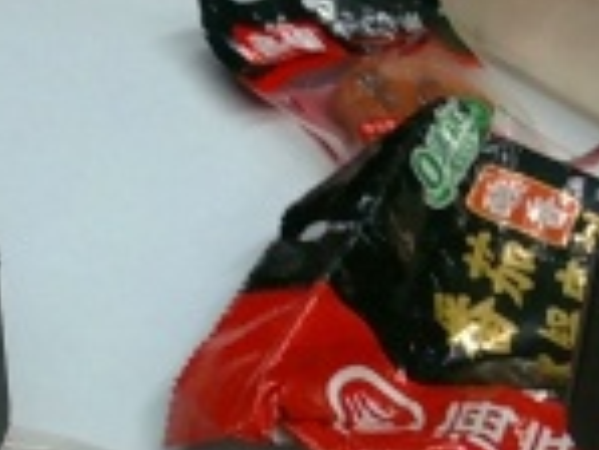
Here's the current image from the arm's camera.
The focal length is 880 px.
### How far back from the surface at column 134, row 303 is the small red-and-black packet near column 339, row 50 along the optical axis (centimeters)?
11.7 centimetres

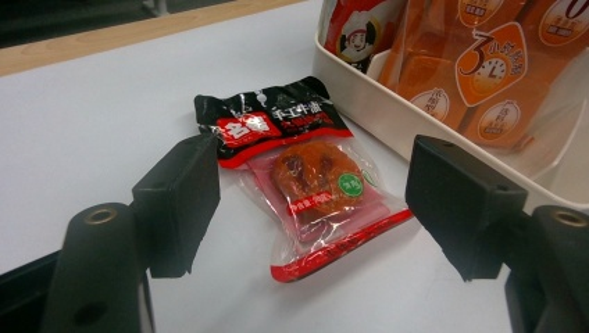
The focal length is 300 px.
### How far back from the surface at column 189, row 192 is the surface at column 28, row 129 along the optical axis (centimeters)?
12.2 centimetres

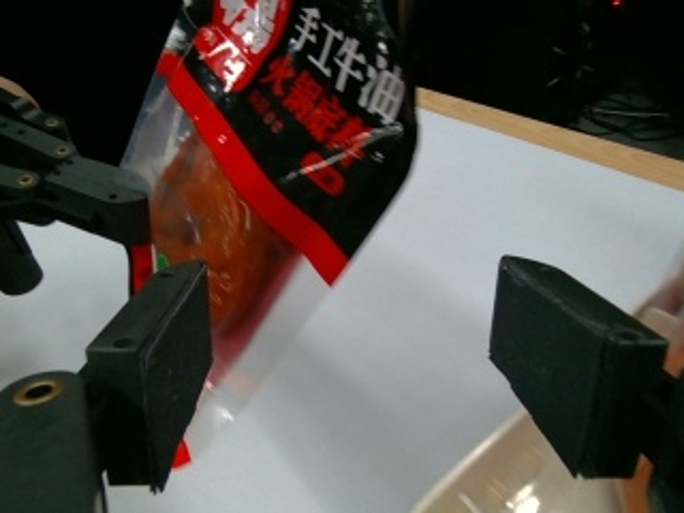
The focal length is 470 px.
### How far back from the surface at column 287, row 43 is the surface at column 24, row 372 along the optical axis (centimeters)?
20.2 centimetres

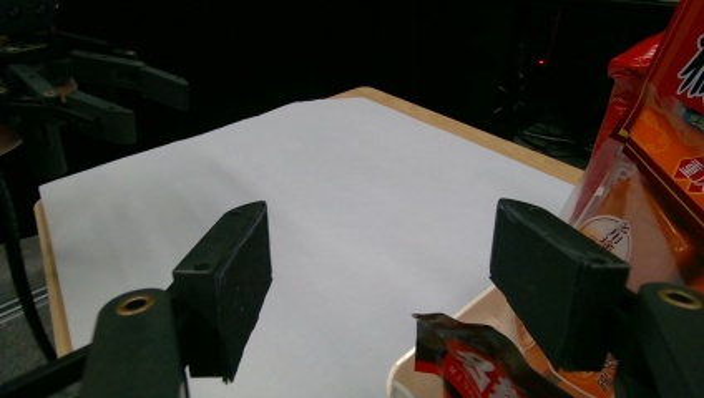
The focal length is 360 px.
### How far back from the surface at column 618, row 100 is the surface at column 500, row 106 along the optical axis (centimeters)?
155.8 centimetres

